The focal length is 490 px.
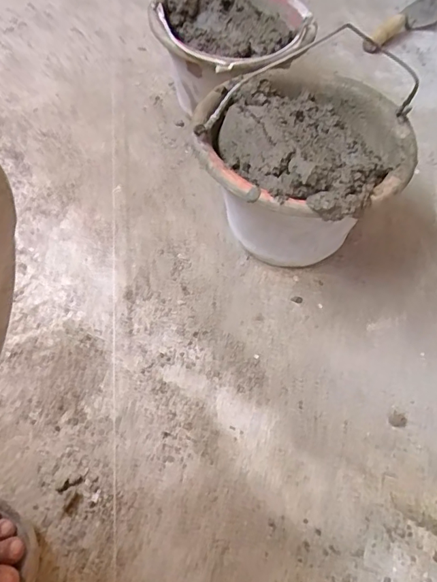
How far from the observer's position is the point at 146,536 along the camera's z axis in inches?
17.85

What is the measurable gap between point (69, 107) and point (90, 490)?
658mm

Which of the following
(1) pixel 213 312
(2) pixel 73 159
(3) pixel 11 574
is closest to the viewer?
(3) pixel 11 574

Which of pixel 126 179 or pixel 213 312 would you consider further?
pixel 126 179

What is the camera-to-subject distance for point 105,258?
25.56 inches

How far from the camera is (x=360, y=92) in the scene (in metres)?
0.613

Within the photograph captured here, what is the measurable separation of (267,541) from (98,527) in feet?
0.508

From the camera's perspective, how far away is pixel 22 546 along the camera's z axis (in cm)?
42.5

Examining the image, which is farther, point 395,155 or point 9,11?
point 9,11

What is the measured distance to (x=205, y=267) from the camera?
2.115 ft

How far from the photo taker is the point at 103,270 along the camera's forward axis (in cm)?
63.4

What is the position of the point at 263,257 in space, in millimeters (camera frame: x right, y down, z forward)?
(59, -44, 645)

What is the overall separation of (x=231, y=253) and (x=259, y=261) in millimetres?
39

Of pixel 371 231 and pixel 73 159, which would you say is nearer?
pixel 371 231

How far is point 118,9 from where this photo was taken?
1.120 meters

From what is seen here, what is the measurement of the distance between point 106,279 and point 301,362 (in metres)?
0.264

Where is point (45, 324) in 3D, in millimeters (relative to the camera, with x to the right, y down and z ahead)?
(-205, 39, 587)

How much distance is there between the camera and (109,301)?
606mm

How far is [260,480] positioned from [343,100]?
474 mm

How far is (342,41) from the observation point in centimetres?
96.0

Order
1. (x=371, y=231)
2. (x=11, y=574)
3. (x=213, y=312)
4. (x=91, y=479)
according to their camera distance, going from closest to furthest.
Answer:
1. (x=11, y=574)
2. (x=91, y=479)
3. (x=213, y=312)
4. (x=371, y=231)

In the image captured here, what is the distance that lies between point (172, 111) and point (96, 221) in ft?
0.955

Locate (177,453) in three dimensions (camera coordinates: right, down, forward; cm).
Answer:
(-4.1, 16.3, 49.9)
